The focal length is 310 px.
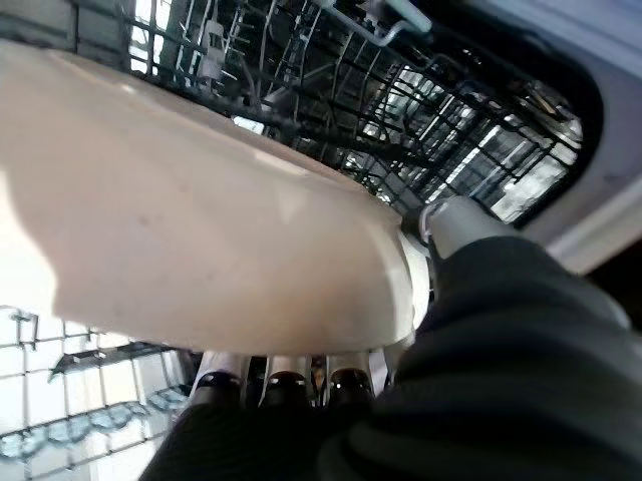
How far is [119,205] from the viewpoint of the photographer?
0.221ft

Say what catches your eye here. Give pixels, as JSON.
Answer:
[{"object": "plate", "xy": [201, 242]}, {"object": "dishwasher rack", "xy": [331, 90]}]

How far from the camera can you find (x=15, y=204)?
0.06 m

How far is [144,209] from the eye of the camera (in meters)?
0.07
